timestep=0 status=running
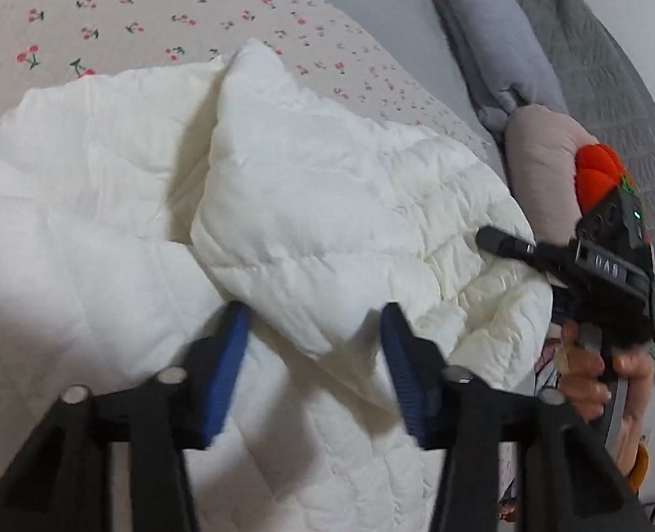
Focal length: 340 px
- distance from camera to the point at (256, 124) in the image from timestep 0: 11.7 cm
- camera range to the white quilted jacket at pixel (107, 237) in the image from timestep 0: 9.0 cm
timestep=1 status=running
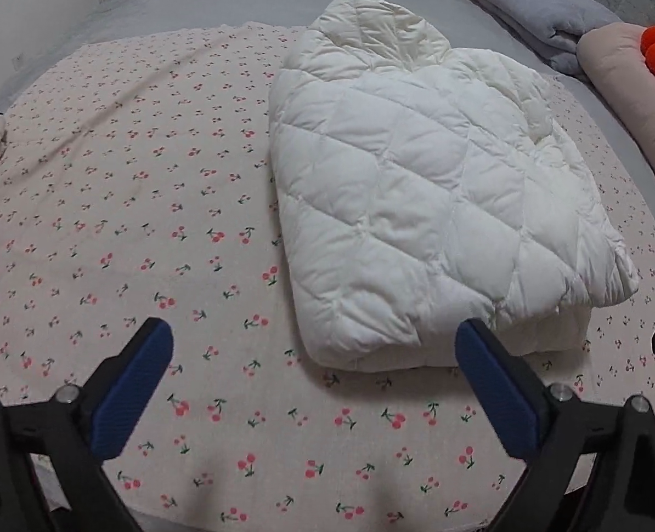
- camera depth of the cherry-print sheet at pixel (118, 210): 28.1 cm
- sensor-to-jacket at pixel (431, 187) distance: 18.6 cm
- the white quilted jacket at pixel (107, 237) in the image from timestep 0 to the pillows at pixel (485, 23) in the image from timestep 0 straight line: 92.3 cm
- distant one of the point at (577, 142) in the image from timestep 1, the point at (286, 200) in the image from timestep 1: the point at (577, 142) in the image from timestep 1
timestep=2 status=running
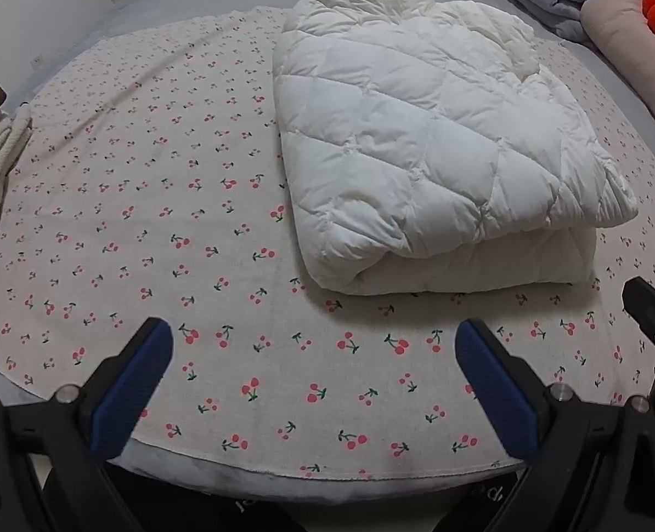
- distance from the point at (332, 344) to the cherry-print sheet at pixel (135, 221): 20.8 cm
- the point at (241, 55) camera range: 43.6 cm
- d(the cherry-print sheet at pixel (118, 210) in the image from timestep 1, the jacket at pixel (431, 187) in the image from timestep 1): 28.1 cm
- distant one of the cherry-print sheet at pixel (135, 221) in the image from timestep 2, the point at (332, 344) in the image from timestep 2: the cherry-print sheet at pixel (135, 221) in the image from timestep 2
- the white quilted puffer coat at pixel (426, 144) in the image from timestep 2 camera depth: 18.6 cm
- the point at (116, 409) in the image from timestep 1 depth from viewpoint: 6.9 cm
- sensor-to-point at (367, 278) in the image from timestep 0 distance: 12.2 cm
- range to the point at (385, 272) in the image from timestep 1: 18.2 cm
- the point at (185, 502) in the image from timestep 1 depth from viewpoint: 17.1 cm
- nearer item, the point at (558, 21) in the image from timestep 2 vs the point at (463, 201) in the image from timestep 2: the point at (463, 201) in the image from timestep 2
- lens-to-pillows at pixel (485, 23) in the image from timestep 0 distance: 61.9 cm
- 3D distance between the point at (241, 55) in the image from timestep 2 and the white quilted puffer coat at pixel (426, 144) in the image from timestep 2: 40.3 cm
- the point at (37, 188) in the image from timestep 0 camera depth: 7.8 cm
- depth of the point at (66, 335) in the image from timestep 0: 7.8 cm
